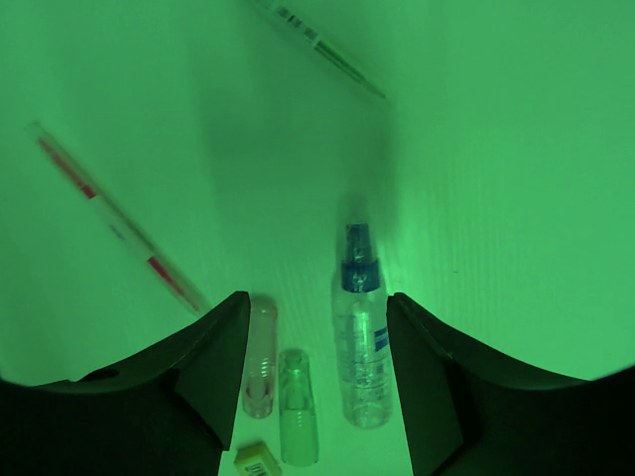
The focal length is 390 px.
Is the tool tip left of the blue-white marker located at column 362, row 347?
Yes.
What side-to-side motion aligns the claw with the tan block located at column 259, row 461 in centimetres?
Left by 4.3cm.
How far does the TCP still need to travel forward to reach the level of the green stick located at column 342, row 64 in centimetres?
Roughly 12.9cm.
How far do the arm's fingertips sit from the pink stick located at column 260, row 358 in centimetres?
Roughly 12.1cm.
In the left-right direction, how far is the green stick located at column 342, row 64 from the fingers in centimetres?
Right by 1.4cm.
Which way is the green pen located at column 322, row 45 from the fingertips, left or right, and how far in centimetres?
Right by 0.3cm.
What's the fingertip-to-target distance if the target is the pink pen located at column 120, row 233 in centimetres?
Roughly 15.7cm.
